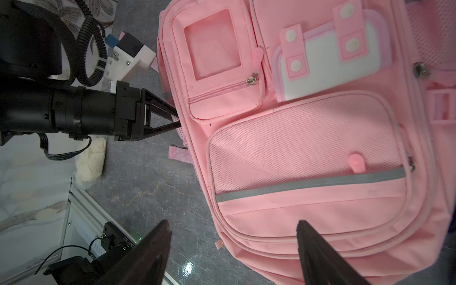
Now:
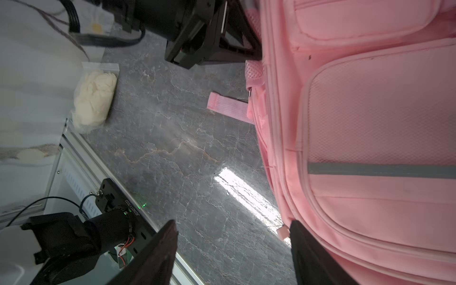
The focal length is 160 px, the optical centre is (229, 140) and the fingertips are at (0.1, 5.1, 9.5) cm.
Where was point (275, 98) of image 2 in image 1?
[193, 155]
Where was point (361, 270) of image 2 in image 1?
[264, 259]
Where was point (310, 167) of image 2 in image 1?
[216, 198]
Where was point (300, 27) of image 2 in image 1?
[193, 115]
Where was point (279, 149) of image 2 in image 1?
[203, 187]
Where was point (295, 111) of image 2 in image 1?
[205, 162]
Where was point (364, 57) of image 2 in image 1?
[234, 124]
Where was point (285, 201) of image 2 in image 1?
[216, 221]
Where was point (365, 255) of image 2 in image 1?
[263, 248]
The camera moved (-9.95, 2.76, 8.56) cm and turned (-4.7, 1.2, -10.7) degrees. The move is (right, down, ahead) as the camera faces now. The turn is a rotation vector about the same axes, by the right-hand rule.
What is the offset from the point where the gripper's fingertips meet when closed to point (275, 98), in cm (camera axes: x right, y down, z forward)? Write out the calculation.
Same point in image 1: (193, 155)
Lens distortion: small
Corrected for the turn = (193, 155) rotated by (4.7, -1.2, 10.7) degrees = (189, 135)
Disparity in x = 189 - 275 = -86 px
Pixels from centre = 189 - 229 = -40 px
Depth = (focal length * move right - pixels from centre * move ahead) / disparity = (160 * (-9.95) - (-40) * 8.56) / (-86) = (-1592 - (-342.4)) / (-86) = -1249.6 / (-86) = 14.5 cm
Right of the camera ≈ 4.1 cm
Down from the camera ≈ -3.5 cm
Offset = (right, down, depth) - fingertips = (4.1, -3.5, 14.5) - (0.1, 5.1, 9.5) = (4.0, -8.6, 5.0) cm
Between the fingers? no
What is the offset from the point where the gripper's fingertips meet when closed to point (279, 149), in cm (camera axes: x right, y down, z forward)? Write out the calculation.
Same point in image 1: (203, 187)
Lens distortion: small
Corrected for the turn = (203, 187) rotated by (4.7, -1.2, 10.7) degrees = (193, 167)
Disparity in x = 193 - 279 = -86 px
Pixels from centre = 193 - 229 = -36 px
Depth = (focal length * move right - pixels from centre * move ahead) / disparity = (160 * (-9.95) - (-36) * 8.56) / (-86) = (-1592 - (-308.16)) / (-86) = -1283.84 / (-86) = 14.9 cm
Right of the camera = (x - centre x) * depth / focal length = (279 - 229) * 14.9 / 160 = 4.7 cm
Down from the camera = (y - centre y) * depth / focal length = (149 - 140) * 14.9 / 160 = 0.8 cm
Offset = (right, down, depth) - fingertips = (4.7, 0.8, 14.9) - (0.1, 5.1, 9.5) = (4.6, -4.3, 5.4) cm
Between the fingers? no
